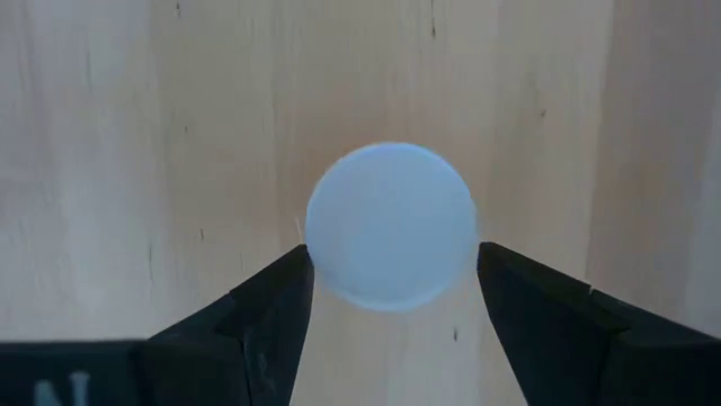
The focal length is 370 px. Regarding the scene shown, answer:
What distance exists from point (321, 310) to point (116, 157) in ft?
0.362

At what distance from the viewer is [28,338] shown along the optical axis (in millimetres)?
164

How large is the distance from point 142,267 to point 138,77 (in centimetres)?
8.2

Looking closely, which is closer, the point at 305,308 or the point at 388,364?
the point at 305,308

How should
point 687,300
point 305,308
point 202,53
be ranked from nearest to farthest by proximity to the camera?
point 305,308, point 202,53, point 687,300

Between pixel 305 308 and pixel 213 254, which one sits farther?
pixel 213 254

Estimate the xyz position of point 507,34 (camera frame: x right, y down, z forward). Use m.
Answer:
(0.061, -0.069, 0.149)

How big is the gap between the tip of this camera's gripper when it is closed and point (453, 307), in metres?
0.072

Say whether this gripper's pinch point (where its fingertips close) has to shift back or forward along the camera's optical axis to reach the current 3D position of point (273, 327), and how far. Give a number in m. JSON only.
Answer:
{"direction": "back", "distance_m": 0.038}

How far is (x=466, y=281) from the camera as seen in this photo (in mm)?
165

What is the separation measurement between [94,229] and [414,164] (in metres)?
0.146

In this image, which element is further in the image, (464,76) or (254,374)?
(464,76)

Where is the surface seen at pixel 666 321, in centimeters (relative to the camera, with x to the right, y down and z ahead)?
(5.3, 2.1, 6.2)

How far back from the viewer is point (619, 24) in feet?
0.490

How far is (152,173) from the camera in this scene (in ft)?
0.506

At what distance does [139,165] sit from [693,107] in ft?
0.786

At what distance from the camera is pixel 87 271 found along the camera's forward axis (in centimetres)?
16.0

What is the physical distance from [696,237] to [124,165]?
256 mm

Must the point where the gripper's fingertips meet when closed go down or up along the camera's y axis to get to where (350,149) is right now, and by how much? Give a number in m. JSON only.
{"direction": "up", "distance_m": 0.040}

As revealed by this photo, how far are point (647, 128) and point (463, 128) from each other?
81 mm

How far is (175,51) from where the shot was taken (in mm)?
147

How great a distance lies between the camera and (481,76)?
0.151 metres

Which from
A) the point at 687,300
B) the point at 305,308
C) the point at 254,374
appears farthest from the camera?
the point at 687,300

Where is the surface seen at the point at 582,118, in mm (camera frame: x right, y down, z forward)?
(96, -35, 155)

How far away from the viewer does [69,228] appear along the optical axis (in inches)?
6.17

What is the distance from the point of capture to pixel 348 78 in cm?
15.0

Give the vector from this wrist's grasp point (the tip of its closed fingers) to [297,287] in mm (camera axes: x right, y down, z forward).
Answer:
(-25, 2, -22)
